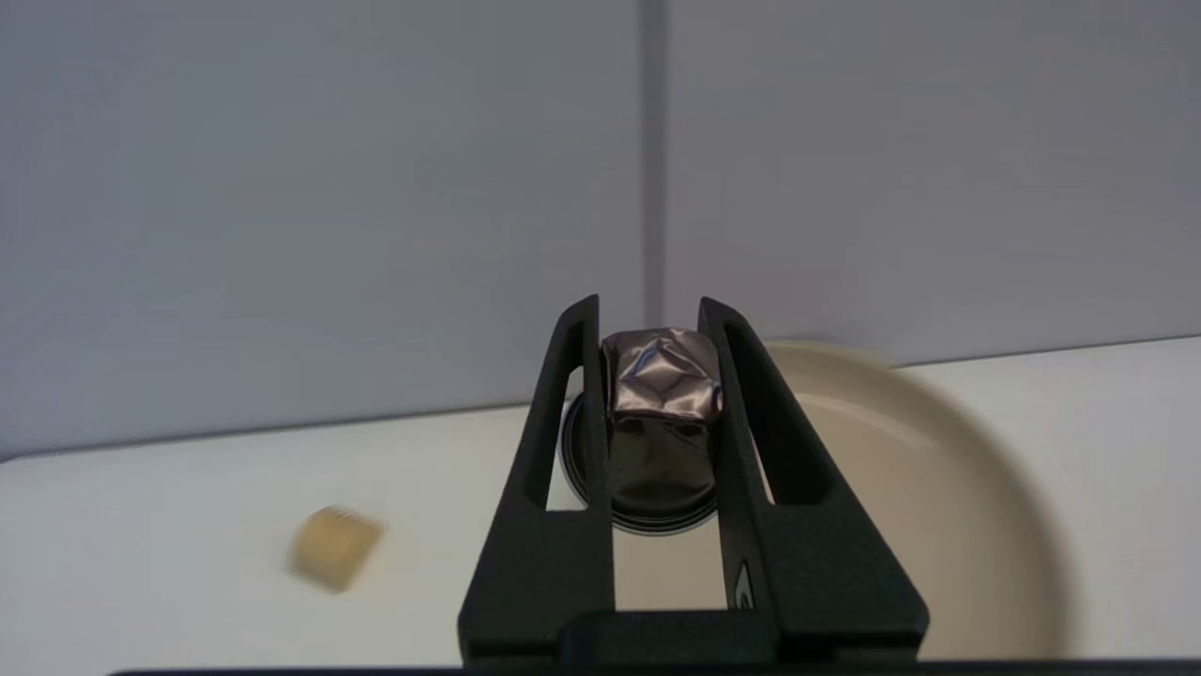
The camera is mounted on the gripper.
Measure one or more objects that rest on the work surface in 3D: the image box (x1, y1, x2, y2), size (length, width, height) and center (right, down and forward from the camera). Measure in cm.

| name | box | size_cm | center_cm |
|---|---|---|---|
| yellow cube | [292, 506, 384, 592] | [3.5, 3.3, 1.9] | [-13.6, 10.7, 30.9] |

